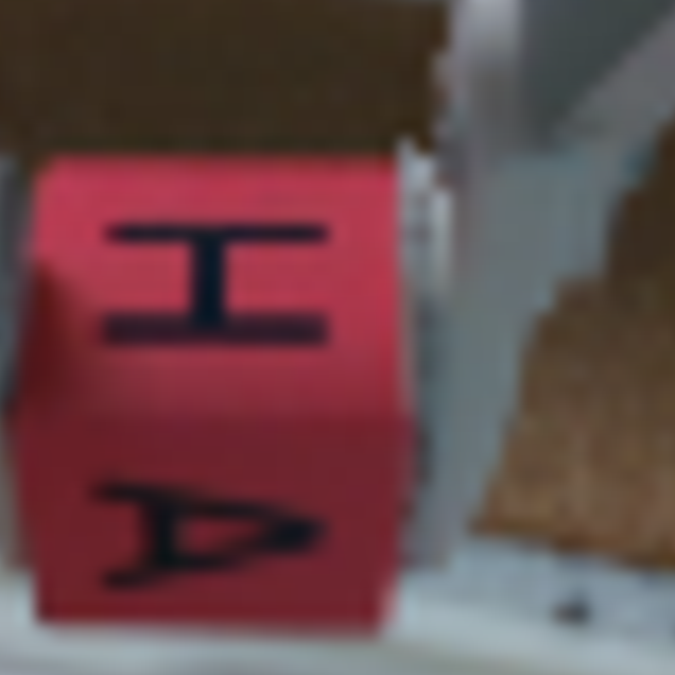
am i right that the spot at x=60, y=372 is further from camera than the spot at x=389, y=8
Format: JSON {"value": false}
Answer this for the image: the spot at x=95, y=25 closer to the camera than the spot at x=649, y=285? Format: JSON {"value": false}
How far is the spot at x=112, y=77 from the spot at x=60, y=372? I need it in metres. No need to be exact. Format: JSON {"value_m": 0.24}
Could you check if the spot at x=112, y=77 is closer to the camera than 0.3 meters? Format: JSON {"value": false}
